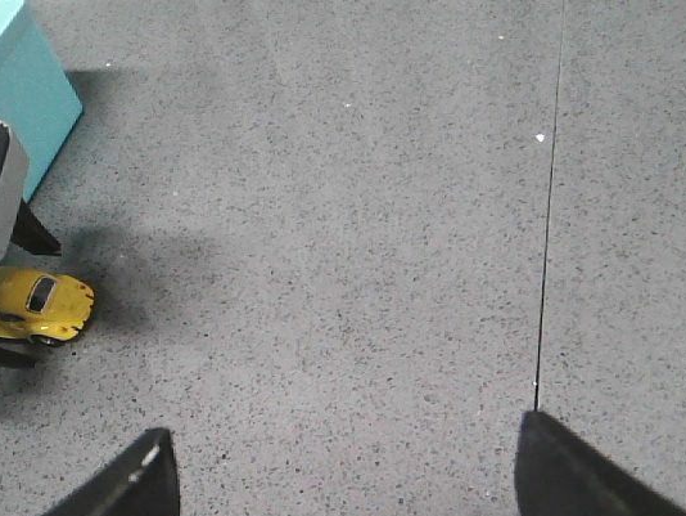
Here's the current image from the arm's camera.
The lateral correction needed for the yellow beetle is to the left.
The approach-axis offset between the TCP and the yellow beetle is 0.279 metres.
